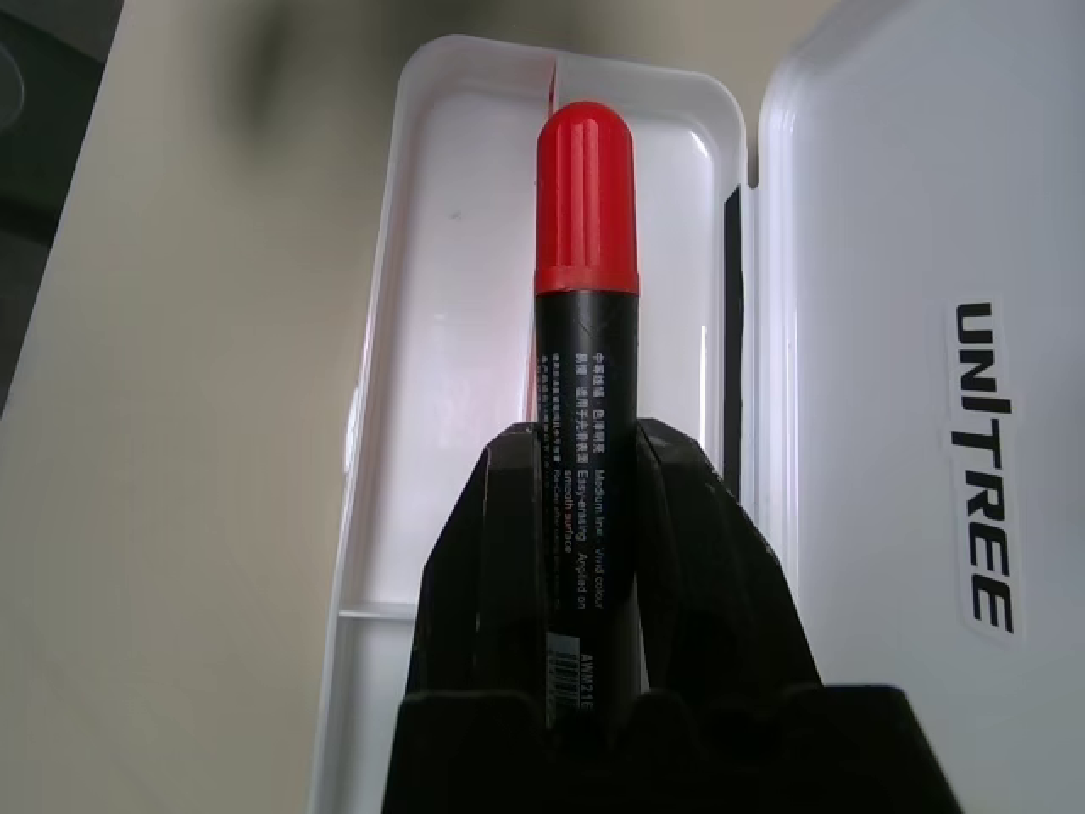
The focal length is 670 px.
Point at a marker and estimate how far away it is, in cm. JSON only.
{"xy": [587, 255], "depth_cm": 11.1}
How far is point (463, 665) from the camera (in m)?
0.075
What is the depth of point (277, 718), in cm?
13.9
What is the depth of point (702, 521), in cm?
8.7
